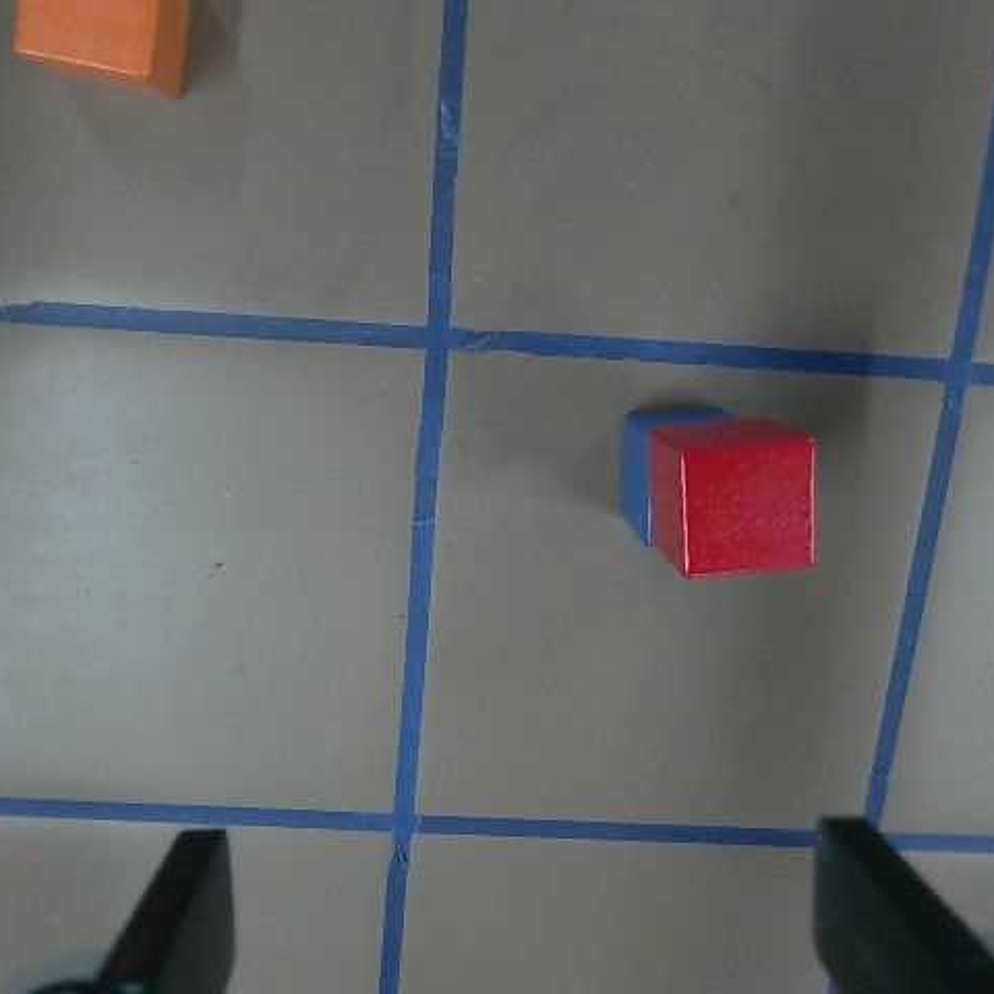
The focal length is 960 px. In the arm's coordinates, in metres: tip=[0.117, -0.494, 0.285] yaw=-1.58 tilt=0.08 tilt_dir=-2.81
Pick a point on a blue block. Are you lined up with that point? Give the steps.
Blue block: at (636, 495)
Going straight down, the gripper lands at: (456, 518)
Gap right in the image ≈ 0.078 m
Gap up in the image ≈ 0.015 m
Image right, in the arm's axes = (cos(yaw), sin(yaw)) = (cos(-1.58), sin(-1.58)) = (-0.009, -1.000)
Image up, in the arm's axes = (-sin(yaw), cos(yaw)) = (1.000, -0.009)
Move = gap right × image right + gap up × image up = 0.078 × (-0.009, -1.000) + 0.015 × (1.000, -0.009) = (0.014, -0.078) m
Goal = tip + move = (0.117, -0.494) + (0.014, -0.078) = (0.131, -0.572) m
Distance to move = √(0.014² + (-0.078)²) = 0.079 m
Lined up (within 0.02 m)? 0.079 ≥ 0.02, so no
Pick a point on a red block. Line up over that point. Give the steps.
Red block: at (734, 481)
Going straight down, the gripper lands at: (456, 518)
Gap right in the image ≈ 0.098 m
Gap up in the image ≈ 0.031 m
Image right, in the arm's axes = (cos(yaw), sin(yaw)) = (cos(-1.58), sin(-1.58)) = (-0.009, -1.000)
Image up, in the arm's axes = (-sin(yaw), cos(yaw)) = (1.000, -0.009)
Move = gap right × image right + gap up × image up = 0.098 × (-0.009, -1.000) + 0.031 × (1.000, -0.009) = (0.030, -0.098) m
Goal = tip + move = (0.117, -0.494) + (0.030, -0.098) = (0.147, -0.592) m
Distance to move = √(0.030² + (-0.098)²) = 0.102 m
Already lined up (within 0.02 m)? 0.102 ≥ 0.02, so no
